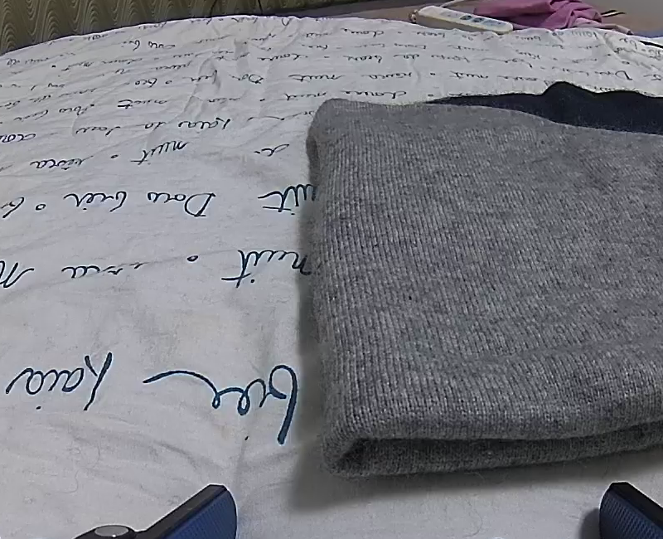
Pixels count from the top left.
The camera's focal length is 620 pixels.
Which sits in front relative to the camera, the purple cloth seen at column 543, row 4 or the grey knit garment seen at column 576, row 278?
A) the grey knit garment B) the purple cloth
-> A
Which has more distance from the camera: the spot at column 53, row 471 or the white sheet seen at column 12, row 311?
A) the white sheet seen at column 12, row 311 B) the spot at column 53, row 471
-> A
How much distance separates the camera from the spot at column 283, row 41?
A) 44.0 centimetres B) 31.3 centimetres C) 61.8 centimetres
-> C
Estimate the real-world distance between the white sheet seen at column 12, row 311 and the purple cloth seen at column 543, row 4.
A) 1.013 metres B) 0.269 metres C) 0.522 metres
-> A
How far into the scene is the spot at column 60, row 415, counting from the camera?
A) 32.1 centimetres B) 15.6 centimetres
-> B
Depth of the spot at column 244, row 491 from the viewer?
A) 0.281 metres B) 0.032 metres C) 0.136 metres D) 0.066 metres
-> C
